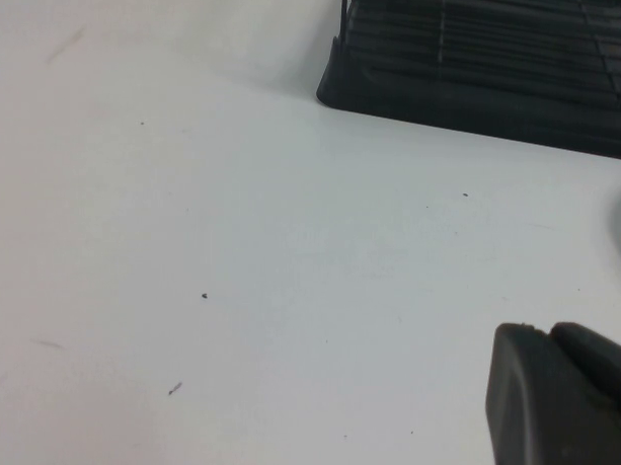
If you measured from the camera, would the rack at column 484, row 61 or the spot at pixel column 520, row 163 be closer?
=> the spot at pixel column 520, row 163
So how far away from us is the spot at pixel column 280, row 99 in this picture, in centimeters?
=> ~44.6 cm
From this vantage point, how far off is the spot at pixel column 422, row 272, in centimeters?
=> ~32.4 cm
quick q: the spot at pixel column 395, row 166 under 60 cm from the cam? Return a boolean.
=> true
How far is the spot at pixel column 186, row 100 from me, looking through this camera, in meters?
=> ~0.444 m
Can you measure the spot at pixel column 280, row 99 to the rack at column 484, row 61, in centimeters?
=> ~15.6 cm
